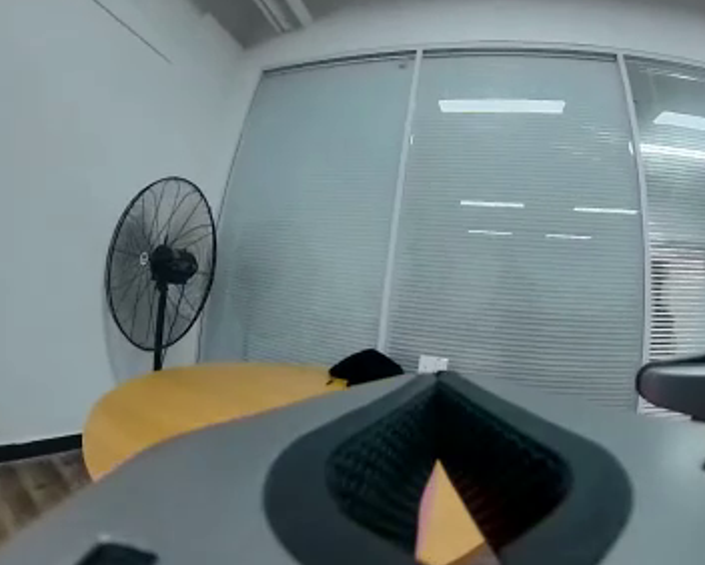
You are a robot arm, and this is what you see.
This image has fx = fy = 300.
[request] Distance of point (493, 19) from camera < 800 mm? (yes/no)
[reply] no
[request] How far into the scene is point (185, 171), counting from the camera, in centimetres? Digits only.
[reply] 156.8
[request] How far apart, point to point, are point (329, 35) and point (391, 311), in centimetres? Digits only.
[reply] 163.7
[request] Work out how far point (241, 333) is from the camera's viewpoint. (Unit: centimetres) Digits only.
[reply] 153.8
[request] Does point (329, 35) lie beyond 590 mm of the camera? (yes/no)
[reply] yes
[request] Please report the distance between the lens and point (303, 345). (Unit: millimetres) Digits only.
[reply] 1394
